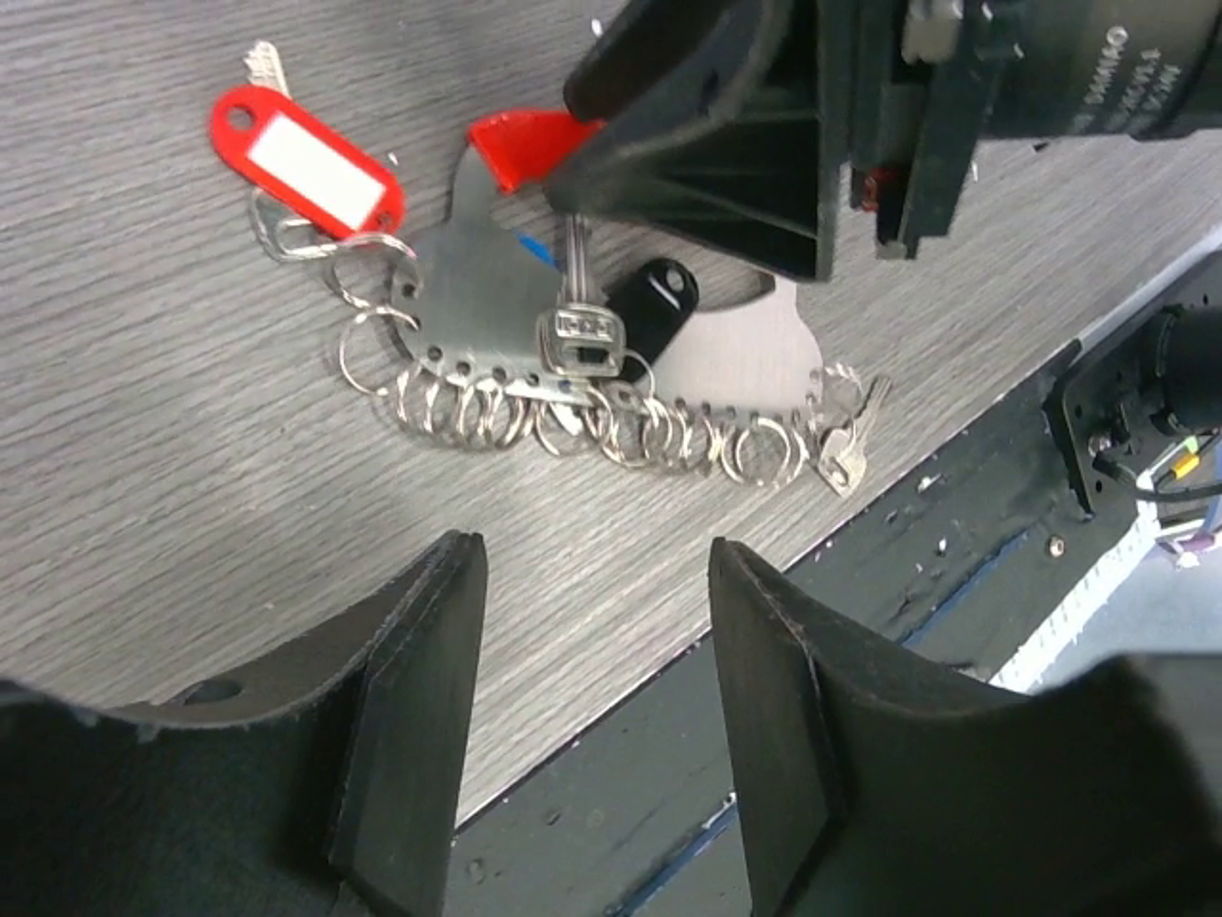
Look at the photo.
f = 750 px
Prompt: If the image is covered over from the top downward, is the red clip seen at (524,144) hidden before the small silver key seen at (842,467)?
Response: Yes

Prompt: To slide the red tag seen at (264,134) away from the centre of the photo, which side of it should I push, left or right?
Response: Right

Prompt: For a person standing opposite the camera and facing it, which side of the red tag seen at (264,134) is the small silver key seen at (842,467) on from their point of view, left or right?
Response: Left

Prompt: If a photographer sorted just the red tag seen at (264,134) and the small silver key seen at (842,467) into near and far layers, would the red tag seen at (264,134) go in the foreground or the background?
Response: The foreground

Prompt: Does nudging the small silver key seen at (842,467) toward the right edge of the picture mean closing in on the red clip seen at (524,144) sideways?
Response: No

